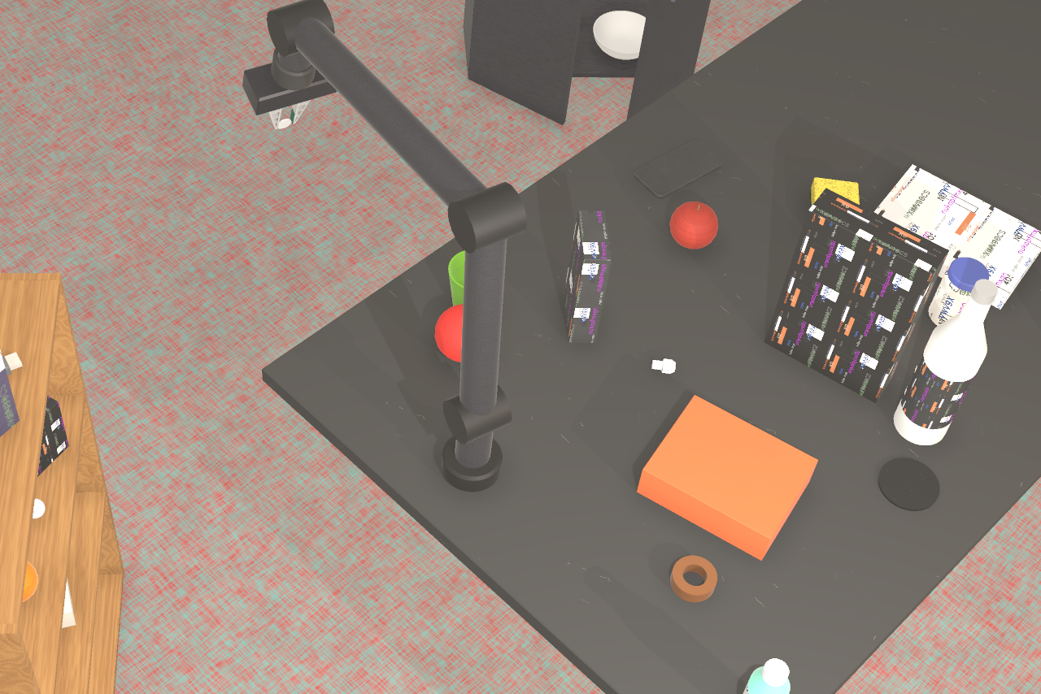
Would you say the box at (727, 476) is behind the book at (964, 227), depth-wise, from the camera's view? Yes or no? no
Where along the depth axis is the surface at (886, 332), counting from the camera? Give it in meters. About 2.18 m from the camera.
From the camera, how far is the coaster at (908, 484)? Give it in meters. Roughly 2.20 m.
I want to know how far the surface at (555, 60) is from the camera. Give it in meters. Looks like 3.76 m.
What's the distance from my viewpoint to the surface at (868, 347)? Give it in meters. 2.22 m from the camera.
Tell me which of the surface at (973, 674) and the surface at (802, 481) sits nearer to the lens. The surface at (802, 481) is in front.
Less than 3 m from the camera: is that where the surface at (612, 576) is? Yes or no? yes
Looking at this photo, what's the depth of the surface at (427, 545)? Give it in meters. Somewhere near 3.12 m.
